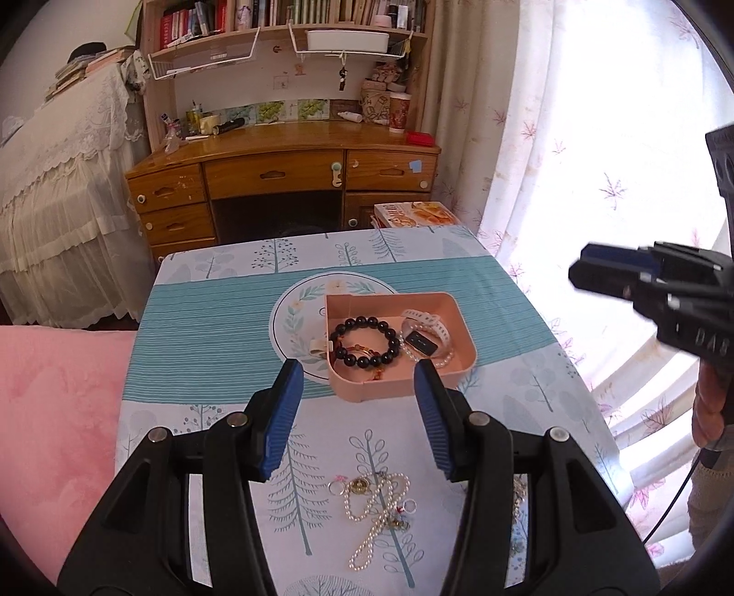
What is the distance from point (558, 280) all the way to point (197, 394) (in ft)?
2.207

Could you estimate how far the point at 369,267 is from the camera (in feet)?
1.585

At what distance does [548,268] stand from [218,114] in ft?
4.914

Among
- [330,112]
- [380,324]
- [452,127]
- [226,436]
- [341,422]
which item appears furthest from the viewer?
[330,112]

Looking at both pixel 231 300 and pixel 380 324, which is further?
pixel 231 300

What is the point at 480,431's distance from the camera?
0.070 metres

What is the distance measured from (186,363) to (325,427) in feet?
0.676

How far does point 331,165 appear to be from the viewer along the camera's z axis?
88.8 centimetres

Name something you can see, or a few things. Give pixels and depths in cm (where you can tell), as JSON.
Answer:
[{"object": "black bead bracelet", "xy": [364, 341]}, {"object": "pink bed", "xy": [50, 413]}, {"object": "wooden desk", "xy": [284, 174], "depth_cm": 88.2}, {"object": "pink tray", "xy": [459, 323], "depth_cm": 35.6}, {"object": "white-strap watch", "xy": [424, 332]}, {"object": "teal tree-print cloth", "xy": [207, 321], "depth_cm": 37.4}]

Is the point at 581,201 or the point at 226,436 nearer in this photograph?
the point at 226,436

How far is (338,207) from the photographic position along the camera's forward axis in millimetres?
1057

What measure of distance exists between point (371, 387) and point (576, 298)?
46.3 centimetres

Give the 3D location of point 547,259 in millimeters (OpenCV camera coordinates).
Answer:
(415, -63, 521)

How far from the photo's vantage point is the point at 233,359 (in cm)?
33.5

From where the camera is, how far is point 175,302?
15.52 inches

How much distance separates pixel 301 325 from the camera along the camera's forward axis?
0.385 m

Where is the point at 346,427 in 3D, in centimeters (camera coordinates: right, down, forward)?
(-1.5, 15.3, 28.4)

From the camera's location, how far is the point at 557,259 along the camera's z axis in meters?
0.490
